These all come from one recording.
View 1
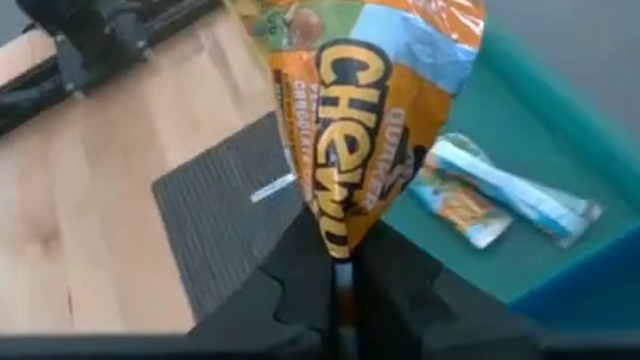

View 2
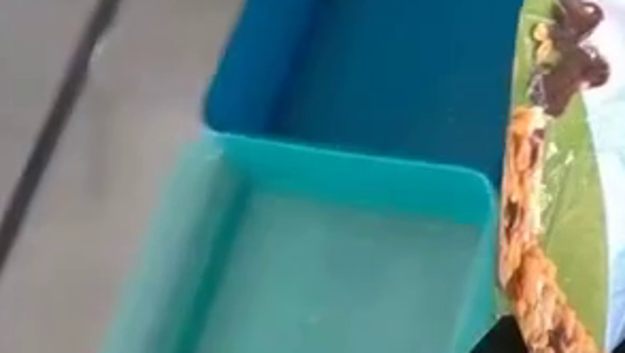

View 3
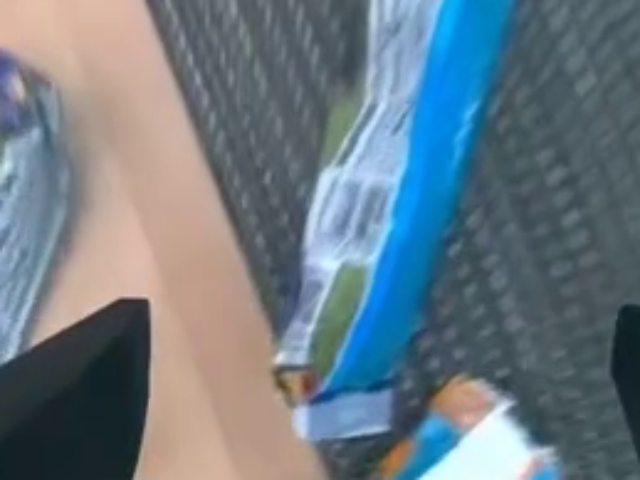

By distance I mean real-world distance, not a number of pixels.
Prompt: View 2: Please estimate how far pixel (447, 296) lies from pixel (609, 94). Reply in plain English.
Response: Around 0.297m.

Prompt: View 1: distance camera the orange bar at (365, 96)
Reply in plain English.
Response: Roughly 0.077m from the viewpoint.

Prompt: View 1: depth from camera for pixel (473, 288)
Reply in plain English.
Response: The depth is 0.070m.

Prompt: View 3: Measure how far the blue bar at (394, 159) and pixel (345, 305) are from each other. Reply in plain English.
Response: ~0.032m

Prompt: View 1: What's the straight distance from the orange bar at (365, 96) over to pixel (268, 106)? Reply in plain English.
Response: roughly 0.499m

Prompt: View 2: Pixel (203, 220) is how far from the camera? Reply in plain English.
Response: It's roughly 0.418m from the lens.

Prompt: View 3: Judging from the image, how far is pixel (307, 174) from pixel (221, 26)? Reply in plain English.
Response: Roughly 0.042m in a straight line.

